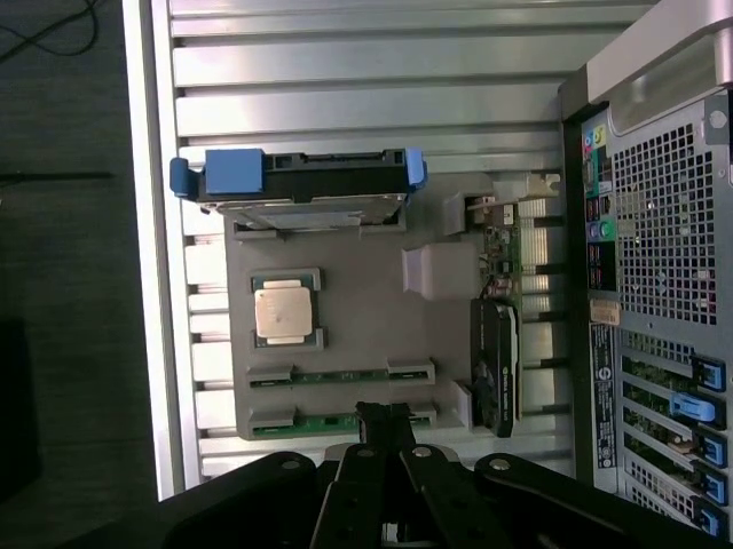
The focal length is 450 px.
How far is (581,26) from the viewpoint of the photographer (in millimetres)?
371

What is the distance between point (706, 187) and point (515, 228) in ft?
0.330

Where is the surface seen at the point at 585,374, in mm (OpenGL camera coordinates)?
(180, -78, -367)

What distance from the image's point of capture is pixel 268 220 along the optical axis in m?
0.278

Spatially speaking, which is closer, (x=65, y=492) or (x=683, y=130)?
(x=683, y=130)

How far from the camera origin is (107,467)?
1.225 meters

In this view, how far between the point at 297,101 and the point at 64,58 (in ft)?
4.002

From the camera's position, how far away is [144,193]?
0.363 metres

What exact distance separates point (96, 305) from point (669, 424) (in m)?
1.307

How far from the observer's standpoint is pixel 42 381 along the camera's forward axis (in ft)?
3.992

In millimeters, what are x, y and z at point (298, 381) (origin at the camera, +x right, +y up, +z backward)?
(-51, -78, -345)

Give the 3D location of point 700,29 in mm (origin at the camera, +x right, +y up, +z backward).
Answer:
(162, 122, -217)

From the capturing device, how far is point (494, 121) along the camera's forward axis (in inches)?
14.61

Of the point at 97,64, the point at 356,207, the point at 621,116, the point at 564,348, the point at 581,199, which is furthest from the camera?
the point at 97,64

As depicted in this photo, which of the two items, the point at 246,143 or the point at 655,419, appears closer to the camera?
the point at 655,419

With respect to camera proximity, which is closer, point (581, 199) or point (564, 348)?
point (581, 199)

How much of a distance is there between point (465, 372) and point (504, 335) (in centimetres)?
8.5

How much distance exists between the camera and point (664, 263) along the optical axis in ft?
0.903

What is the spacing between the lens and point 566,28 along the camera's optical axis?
371 mm

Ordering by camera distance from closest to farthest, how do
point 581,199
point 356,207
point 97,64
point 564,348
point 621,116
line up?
point 356,207 → point 621,116 → point 581,199 → point 564,348 → point 97,64

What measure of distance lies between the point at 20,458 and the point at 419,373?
4.528 feet

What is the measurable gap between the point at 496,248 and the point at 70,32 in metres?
1.415

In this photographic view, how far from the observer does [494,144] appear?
1.219 feet
